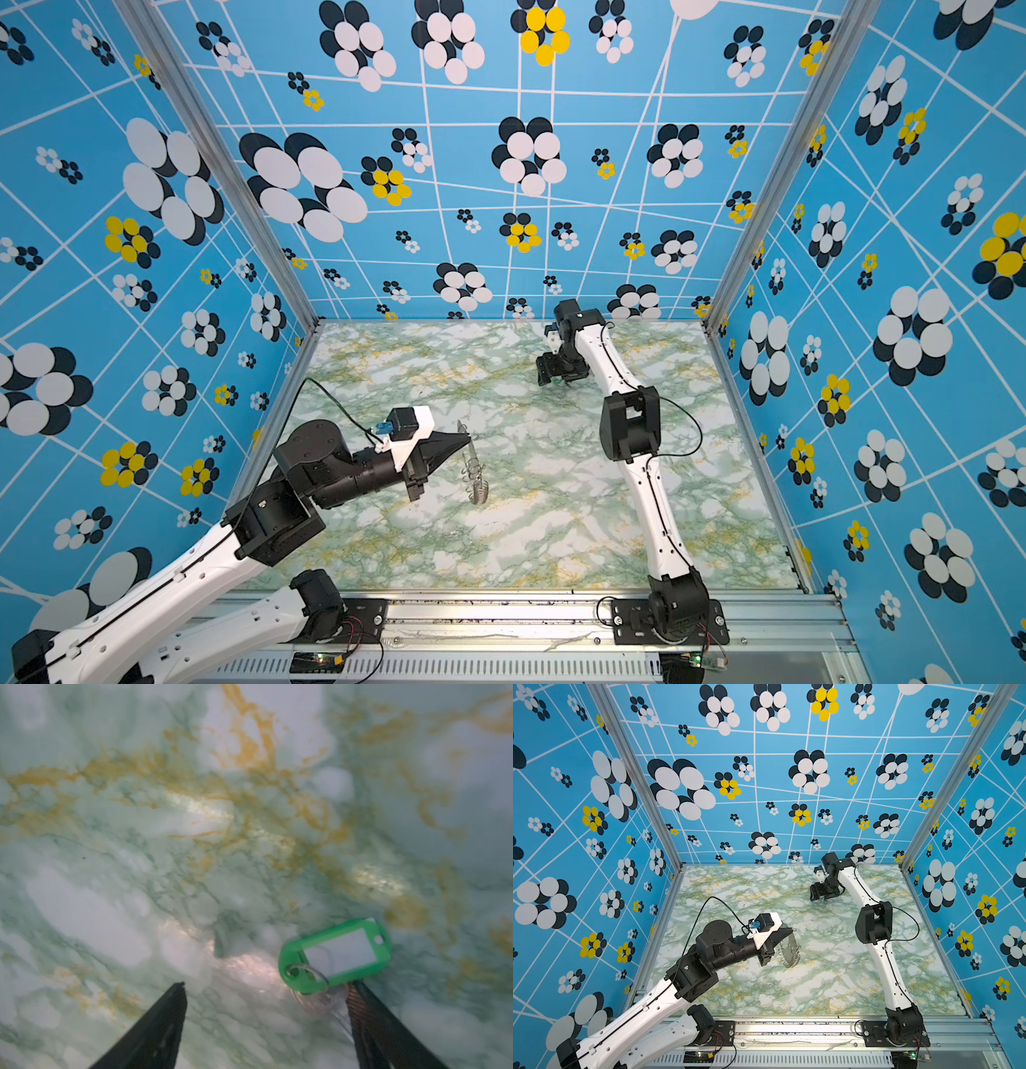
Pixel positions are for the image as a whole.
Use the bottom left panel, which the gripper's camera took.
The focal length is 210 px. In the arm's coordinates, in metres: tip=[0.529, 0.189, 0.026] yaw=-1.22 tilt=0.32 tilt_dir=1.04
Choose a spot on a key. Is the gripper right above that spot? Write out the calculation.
Key: pixel (338, 951)
Where the gripper would land: (268, 975)
Gap right in the image ≈ 0.030 m
Gap up in the image ≈ 0.020 m
Image right, in the arm's axes = (cos(yaw), sin(yaw)) = (cos(-1.22), sin(-1.22)) = (0.344, -0.939)
Image up, in the arm's axes = (-sin(yaw), cos(yaw)) = (0.939, 0.344)
Move = gap right × image right + gap up × image up = 0.030 × (0.344, -0.939) + 0.020 × (0.939, 0.344) = (0.029, -0.021) m
Goal = tip + move = (0.529, 0.189) + (0.029, -0.021) = (0.558, 0.168) m
Length of the move = √(0.029² + (-0.021)²) = 0.036 m
Lined up (within 0.02 m)? 0.036 ≥ 0.02, so no
